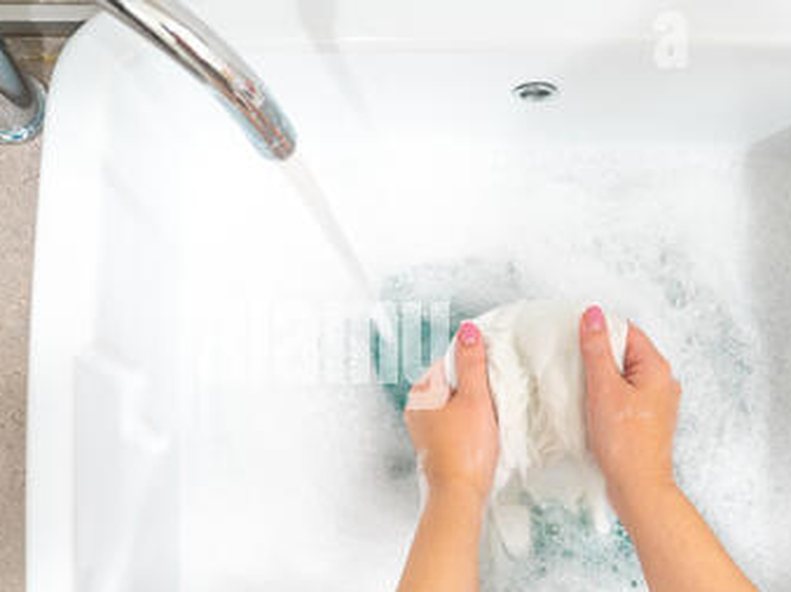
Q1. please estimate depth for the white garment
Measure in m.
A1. The depth is 0.830 meters.

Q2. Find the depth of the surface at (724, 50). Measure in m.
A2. I'd say 0.767 meters.

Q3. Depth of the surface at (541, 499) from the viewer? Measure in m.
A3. About 0.849 meters from the camera.

